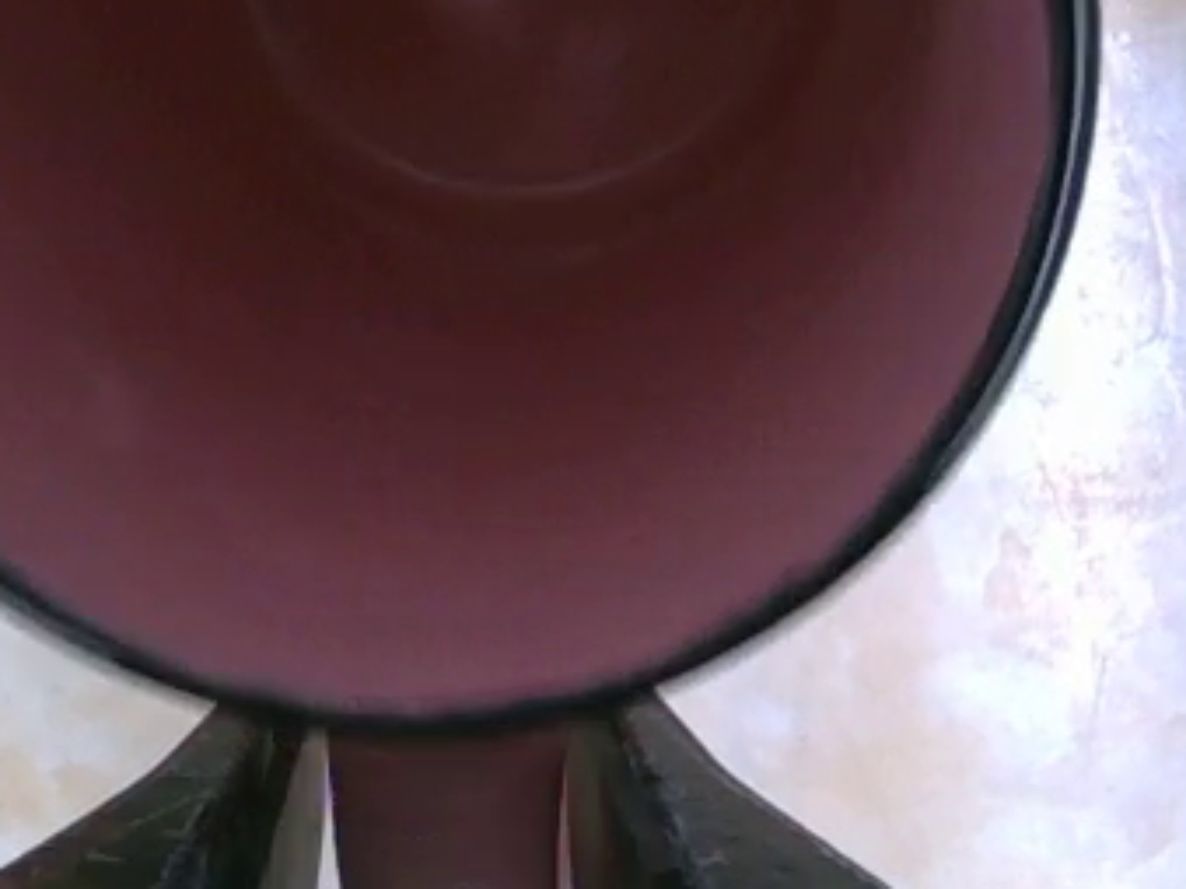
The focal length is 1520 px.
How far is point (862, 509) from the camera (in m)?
0.095
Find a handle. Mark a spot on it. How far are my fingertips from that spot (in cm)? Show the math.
Where the fingertips would meet: at (443, 668), depth: about 14.9 cm
Handle: at (449, 855), depth: about 12.5 cm
Forward = object depth - fingertip depth = 12.5 - 14.9 = -2.4 cm
Right of the fingertips: about 0.1 cm
Down from the fingertips: about 1.2 cm
Straight-line distance = sqrt(forward^2 + right^2 + down^2) = sqrt((-2.4)^2 + 0.1^2 + 1.2^2) = 2.7 cm
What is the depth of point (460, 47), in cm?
16.9
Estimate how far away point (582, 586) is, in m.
0.106
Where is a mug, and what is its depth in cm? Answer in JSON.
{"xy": [365, 134], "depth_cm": 17.1}
